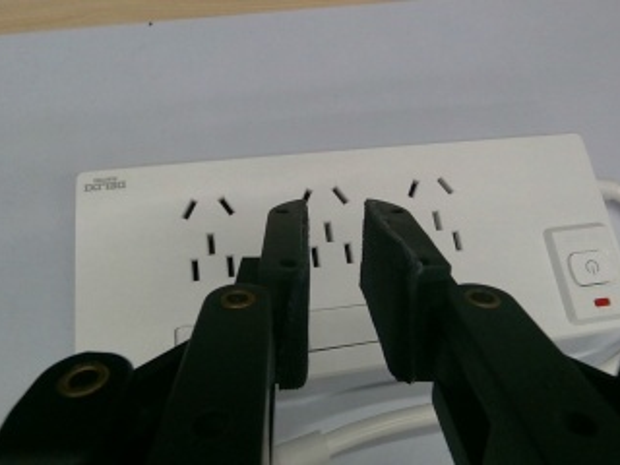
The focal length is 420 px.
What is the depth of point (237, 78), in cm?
20.4
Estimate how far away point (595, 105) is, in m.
0.218
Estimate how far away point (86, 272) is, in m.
0.148
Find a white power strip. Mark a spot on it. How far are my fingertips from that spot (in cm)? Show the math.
Where the fingertips would meet: at (342, 260), depth ≈ 11.4 cm
White power strip: at (500, 198), depth ≈ 17.2 cm
Ahead = object depth - fingertip depth = 17.2 - 11.4 = 5.8 cm
Right of the fingertips ≈ 7.0 cm
Down from the fingertips ≈ -2.1 cm
Distance = √(ahead² + right² + down²) = √(5.8² + 7.0² + (-2.1)²) = 9.3 cm
